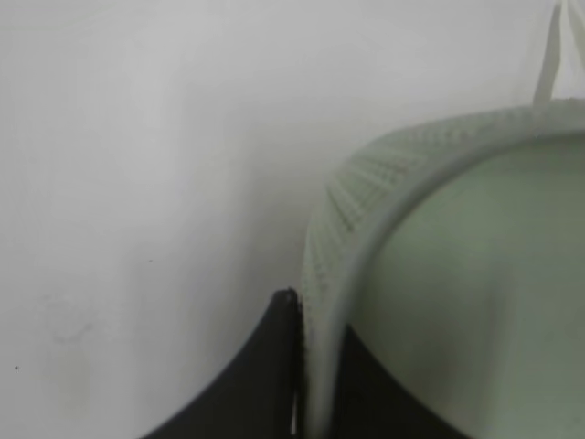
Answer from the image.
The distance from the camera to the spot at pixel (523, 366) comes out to one hundred eighty-six millimetres.
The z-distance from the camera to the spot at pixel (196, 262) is two hundred millimetres.
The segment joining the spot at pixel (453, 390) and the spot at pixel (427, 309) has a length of thirty-five millimetres.
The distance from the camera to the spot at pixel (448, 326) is one hundred eighty millimetres.
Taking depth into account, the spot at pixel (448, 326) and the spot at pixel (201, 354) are one hundred ten millimetres apart.
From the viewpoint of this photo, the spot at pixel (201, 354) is two hundred eight millimetres away.
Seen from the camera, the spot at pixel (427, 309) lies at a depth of one hundred seventy-eight millimetres.
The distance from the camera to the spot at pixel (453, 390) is one hundred eighty-two millimetres.
